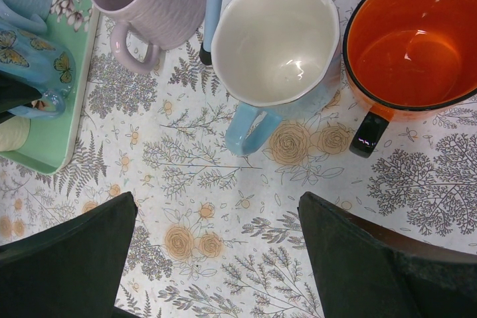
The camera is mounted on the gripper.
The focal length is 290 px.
Moving the light blue mug seen at 34,60 the greatest distance sideways to touch a side border, which border, left or right, would it touch?
right
Drag the tray seen at 46,152 horizontally toward the nearest side edge of the frame. Which of its sides is at the back, right or left?
right
To grab the light blue mug seen at 34,60, should the gripper head right or left in the camera's view?
left
If an object at the centre and the tray seen at 46,152 were listed from right to left, would the tray seen at 46,152 be listed after or before the centre object?
after
